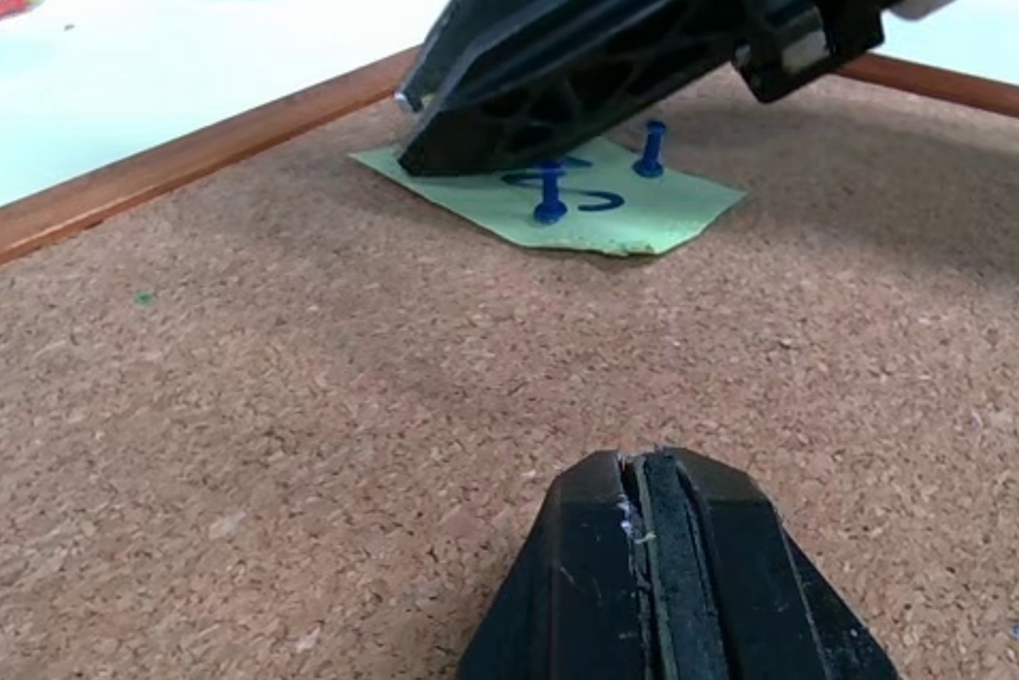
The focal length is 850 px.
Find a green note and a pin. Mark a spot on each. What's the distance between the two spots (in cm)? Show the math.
Green note: pixel (668, 209), depth ≈ 18.8 cm
Pin: pixel (649, 167), depth ≈ 20.1 cm
Difference in the image plane ≈ 1.4 cm
Depth difference = 20.1 - 18.8 = 1.3 cm
Distance = √(difference in the image plane² + depth difference²) = √(1.4² + 1.3²) = 1.9 cm
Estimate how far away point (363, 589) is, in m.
0.110
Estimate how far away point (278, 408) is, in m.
0.137
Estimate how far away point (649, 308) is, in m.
0.160
